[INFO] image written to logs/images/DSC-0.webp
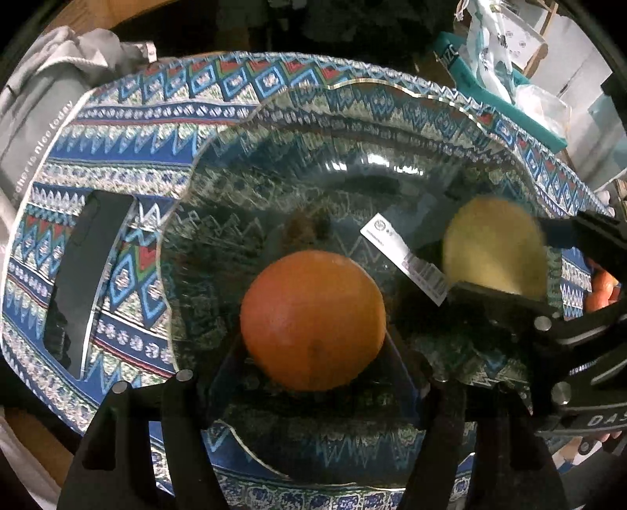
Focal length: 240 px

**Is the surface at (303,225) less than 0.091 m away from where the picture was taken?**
No

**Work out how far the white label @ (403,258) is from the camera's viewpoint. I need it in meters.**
Approximately 0.152 m

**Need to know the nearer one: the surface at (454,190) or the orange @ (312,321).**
The orange @ (312,321)

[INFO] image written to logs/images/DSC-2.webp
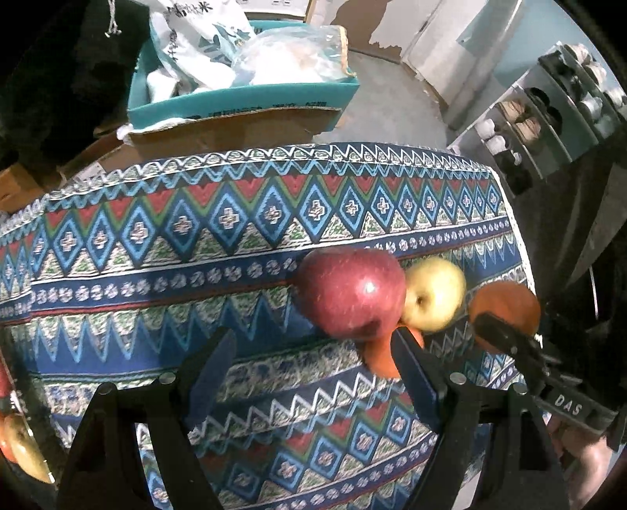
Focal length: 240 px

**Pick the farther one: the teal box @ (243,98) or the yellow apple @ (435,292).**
The teal box

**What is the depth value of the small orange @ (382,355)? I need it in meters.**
Approximately 0.160 m

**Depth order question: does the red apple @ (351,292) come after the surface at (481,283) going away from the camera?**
No

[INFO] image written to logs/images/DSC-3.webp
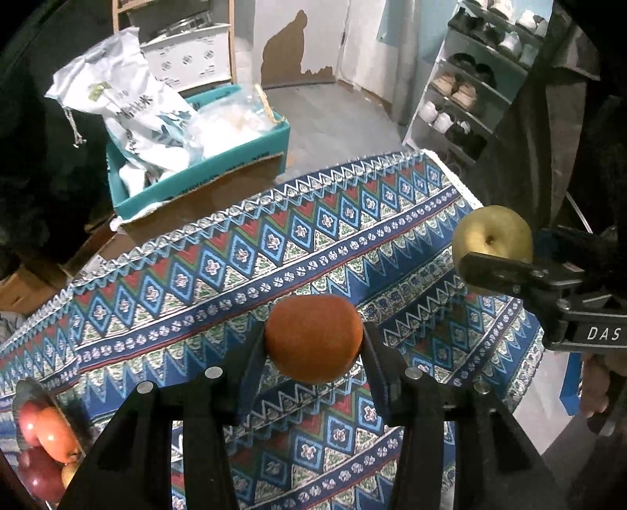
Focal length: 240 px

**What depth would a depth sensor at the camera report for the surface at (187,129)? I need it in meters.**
Approximately 0.344 m

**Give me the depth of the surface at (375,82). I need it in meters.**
Approximately 1.233 m

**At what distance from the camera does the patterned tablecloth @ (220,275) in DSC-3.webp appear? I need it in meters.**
Approximately 0.236 m

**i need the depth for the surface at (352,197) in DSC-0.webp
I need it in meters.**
Approximately 0.163 m

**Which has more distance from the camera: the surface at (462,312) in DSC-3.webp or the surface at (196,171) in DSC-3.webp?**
The surface at (196,171) in DSC-3.webp

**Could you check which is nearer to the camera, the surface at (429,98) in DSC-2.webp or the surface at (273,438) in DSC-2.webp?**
The surface at (273,438) in DSC-2.webp

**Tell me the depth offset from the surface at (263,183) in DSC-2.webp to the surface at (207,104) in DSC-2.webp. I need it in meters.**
Approximately 0.064 m

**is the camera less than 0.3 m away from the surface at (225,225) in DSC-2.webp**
Yes

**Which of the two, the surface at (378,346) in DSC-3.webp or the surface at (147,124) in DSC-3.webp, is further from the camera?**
The surface at (147,124) in DSC-3.webp

